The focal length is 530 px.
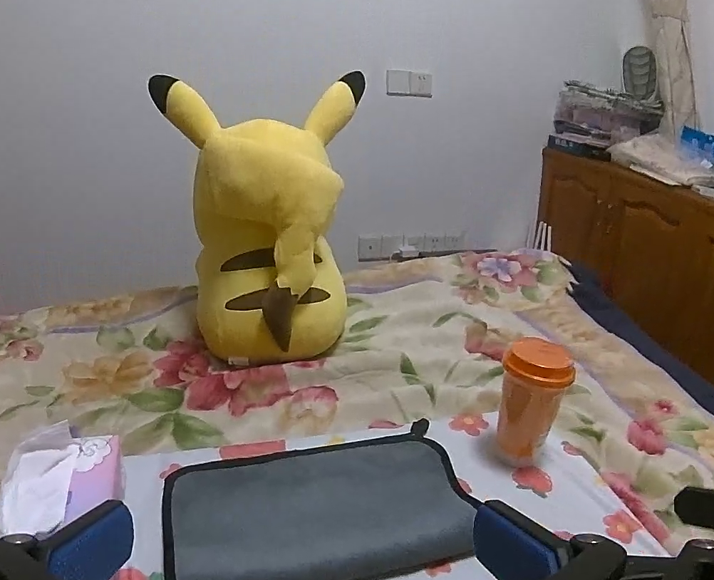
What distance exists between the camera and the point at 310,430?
0.641m

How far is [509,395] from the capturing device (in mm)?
547

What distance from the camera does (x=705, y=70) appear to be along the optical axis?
1491 millimetres

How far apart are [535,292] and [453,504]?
716 millimetres

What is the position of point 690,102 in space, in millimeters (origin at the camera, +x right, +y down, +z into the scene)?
(1195, -724, 1550)

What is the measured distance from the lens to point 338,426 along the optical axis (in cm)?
64.9

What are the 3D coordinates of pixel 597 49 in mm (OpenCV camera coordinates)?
(995, -1026, 1874)

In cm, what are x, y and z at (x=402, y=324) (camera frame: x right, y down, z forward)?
(8.0, 6.0, 93.1)

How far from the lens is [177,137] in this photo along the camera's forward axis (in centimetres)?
157.5

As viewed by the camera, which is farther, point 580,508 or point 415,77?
point 415,77

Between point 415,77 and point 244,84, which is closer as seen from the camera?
point 244,84

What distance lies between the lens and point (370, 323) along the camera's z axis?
0.928 m

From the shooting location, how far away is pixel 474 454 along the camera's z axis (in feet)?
1.915

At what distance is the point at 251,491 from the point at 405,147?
60.91 inches

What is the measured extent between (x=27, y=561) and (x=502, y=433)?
0.556 metres

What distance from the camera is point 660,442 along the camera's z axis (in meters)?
0.645

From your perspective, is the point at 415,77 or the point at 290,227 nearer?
the point at 290,227

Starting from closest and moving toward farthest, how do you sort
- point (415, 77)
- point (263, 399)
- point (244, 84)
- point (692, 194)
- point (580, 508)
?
1. point (580, 508)
2. point (263, 399)
3. point (692, 194)
4. point (244, 84)
5. point (415, 77)

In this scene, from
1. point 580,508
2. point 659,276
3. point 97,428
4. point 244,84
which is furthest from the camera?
point 244,84

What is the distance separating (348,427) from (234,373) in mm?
193

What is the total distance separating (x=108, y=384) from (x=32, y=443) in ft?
1.016

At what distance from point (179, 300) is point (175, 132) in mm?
842

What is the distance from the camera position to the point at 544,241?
6.613 feet
